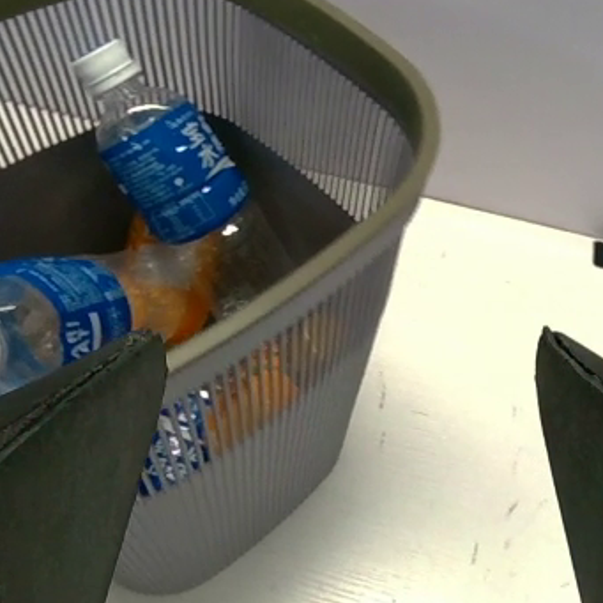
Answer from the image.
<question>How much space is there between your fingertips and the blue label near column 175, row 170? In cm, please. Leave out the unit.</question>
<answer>27</answer>
